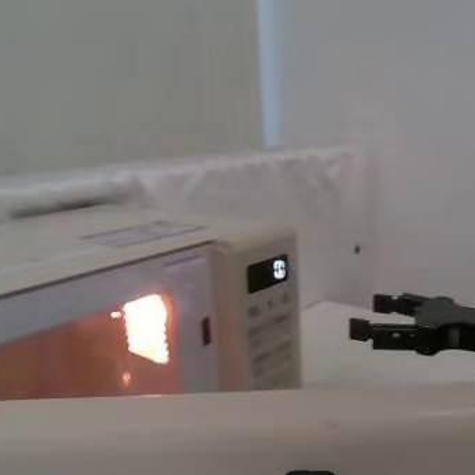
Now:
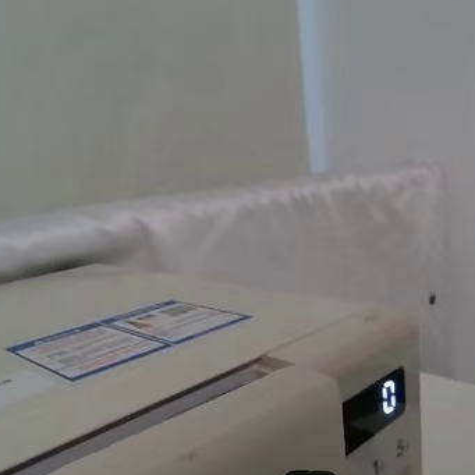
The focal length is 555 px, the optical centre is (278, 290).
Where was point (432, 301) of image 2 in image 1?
[357, 251]
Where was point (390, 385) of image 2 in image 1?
[280, 263]
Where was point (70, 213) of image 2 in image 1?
[86, 170]
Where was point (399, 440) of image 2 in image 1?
[284, 294]
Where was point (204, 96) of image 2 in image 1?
[179, 83]
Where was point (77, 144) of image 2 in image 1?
[84, 119]
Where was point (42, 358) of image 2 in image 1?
[97, 241]
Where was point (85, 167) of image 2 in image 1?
[90, 137]
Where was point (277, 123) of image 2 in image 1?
[238, 104]
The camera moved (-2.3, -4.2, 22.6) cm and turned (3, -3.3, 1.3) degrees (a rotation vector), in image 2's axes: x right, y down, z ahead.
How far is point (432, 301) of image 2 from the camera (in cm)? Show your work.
Same point in image 1: (357, 251)
Lens distortion: small
With the camera's turn undone = (357, 251) rotated by (-3, 3.3, -1.3) degrees = (389, 278)
Disparity in x = 389 - 432 = -43 px
Pixels from centre = 389 - 278 = 111 px
Depth = (focal length * move right - pixels from centre * move ahead) / disparity = (555 * (-2.3) - 111 * 22.6) / (-43) = (-1276.5 - 2508.6) / (-43) = -3785.1 / (-43) = 88.0 cm
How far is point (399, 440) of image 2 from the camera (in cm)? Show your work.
Same point in image 1: (284, 294)
Lens distortion: small
With the camera's turn undone = (284, 294) rotated by (-3, 3.3, -1.3) degrees = (316, 323)
Disparity in y = 323 - 440 = -117 px
Pixels from centre = 323 - 290 = 33 px
Depth = (focal length * move down - pixels from centre * move ahead) / disparity = (555 * (-4.2) - 33 * 22.6) / (-117) = (-2331 - 745.8) / (-117) = -3076.8 / (-117) = 26.3 cm
